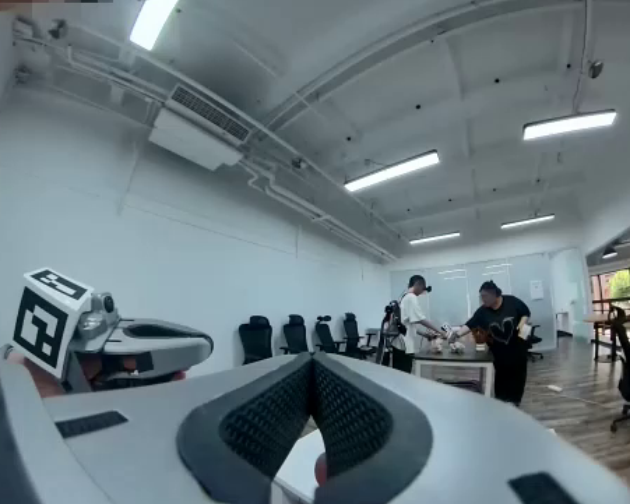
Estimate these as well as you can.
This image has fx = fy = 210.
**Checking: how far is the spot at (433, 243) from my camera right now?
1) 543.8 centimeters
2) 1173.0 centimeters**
1) 543.8 centimeters

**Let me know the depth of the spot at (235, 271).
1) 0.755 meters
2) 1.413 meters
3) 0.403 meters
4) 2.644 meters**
4) 2.644 meters

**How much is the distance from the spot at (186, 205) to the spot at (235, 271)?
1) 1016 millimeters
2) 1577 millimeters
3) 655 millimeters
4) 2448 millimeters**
1) 1016 millimeters

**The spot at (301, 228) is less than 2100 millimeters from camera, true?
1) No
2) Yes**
1) No

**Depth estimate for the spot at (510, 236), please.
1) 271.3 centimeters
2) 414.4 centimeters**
2) 414.4 centimeters

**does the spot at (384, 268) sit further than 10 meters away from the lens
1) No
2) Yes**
1) No

